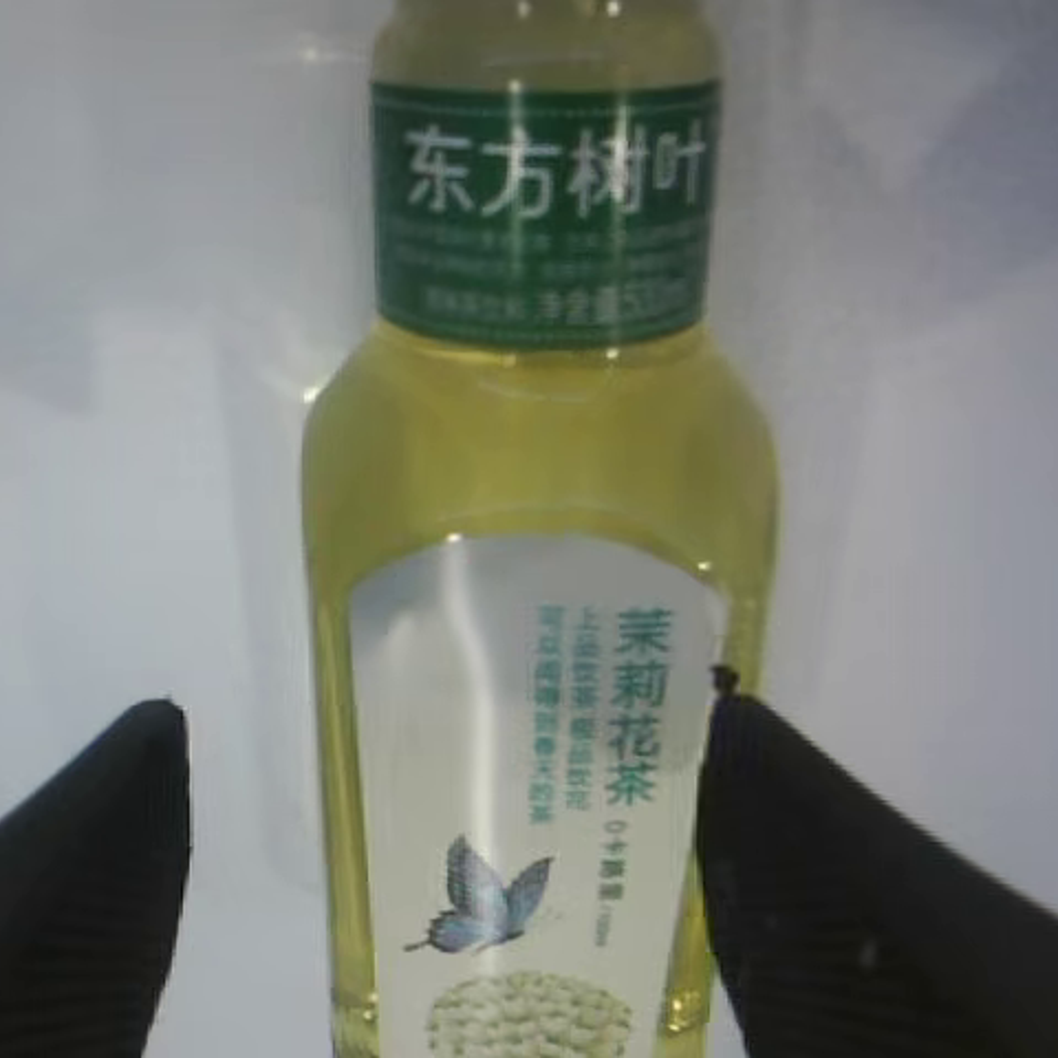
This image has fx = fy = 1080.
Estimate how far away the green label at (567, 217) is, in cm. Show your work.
True span ≈ 3.8 cm
Edge pixels: (378, 217), (710, 217)
Apparent span = 710 - 378 = 332 px
Distance from the camera = focal length · true span / apparent span = 1080 · 3.8 / 332 = 12.4 cm
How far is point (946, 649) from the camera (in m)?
0.20
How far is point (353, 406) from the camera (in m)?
0.14
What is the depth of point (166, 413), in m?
0.18
